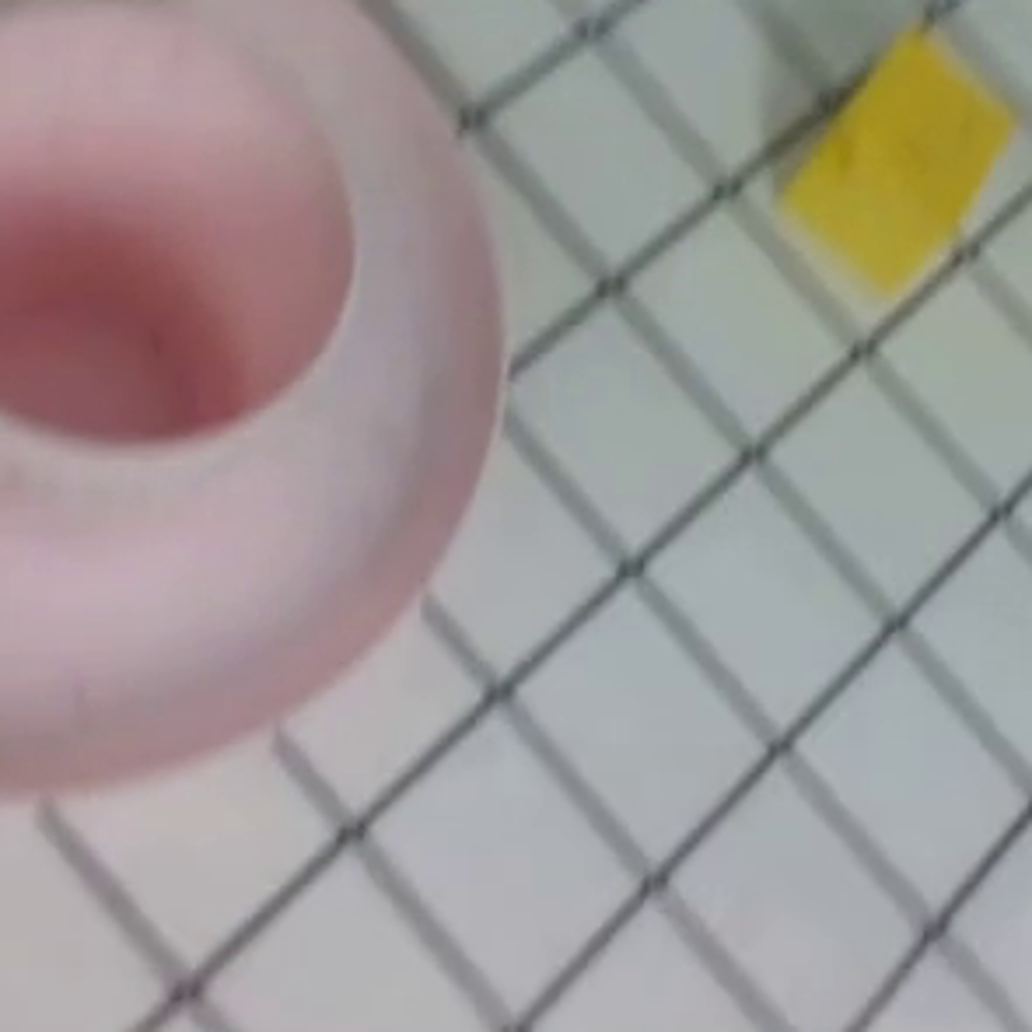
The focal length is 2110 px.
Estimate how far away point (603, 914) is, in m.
0.427
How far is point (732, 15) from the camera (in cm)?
51.8
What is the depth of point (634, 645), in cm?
44.9
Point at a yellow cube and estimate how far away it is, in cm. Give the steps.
Position in the image: (897, 166)
Opposite edges: (837, 249), (975, 77)
Size in the image = sqrt((975 - 837)^2 + (249 - 77)^2) = 221 px
Physical size: about 5.1 cm
Depth = focal length * physical size / size in the image = 2110 * 5.1 / 221 = 48.7 cm
